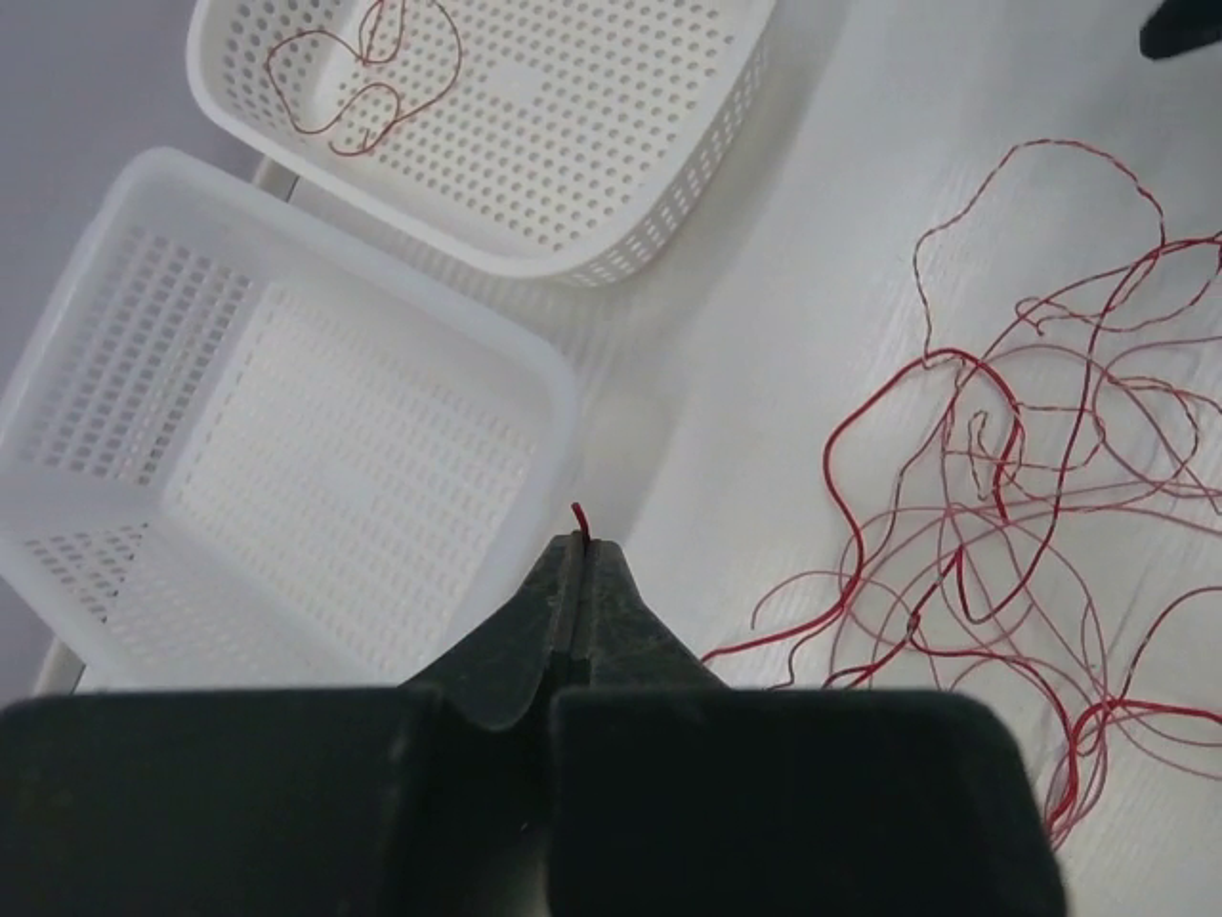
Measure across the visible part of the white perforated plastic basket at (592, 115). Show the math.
True span ≈ 27.6 cm
Edge pixels: (247, 142), (730, 142)
Span in pixels = 730 - 247 = 483 px
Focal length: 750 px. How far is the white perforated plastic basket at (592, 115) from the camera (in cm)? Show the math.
Depth = focal length * true span / span in pixels = 750 * 27.6 / 483 = 42.9 cm
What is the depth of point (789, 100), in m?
0.41
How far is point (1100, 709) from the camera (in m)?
0.33
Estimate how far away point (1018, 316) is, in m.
0.36
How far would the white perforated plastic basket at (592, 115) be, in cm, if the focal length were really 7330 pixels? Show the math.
Depth = focal length * true span / span in pixels = 7330 * 27.6 / 483 = 418.9 cm
